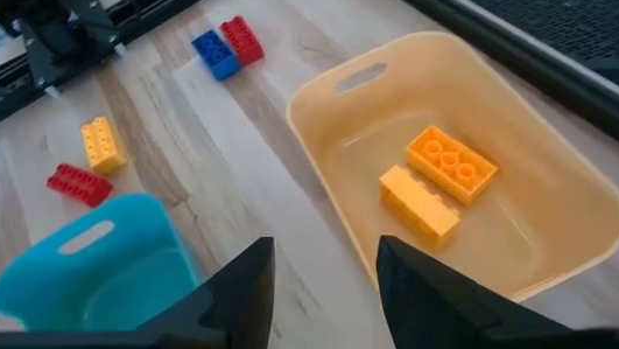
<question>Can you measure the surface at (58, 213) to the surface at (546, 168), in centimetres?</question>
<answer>44.7 cm.</answer>
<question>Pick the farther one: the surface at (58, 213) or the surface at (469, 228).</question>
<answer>The surface at (58, 213).</answer>
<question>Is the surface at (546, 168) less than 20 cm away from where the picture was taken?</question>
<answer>No.</answer>
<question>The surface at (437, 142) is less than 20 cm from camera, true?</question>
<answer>No.</answer>
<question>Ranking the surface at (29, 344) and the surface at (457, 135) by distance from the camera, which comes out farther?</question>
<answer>The surface at (457, 135).</answer>
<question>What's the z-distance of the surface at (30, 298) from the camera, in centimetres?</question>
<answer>27.8 cm.</answer>
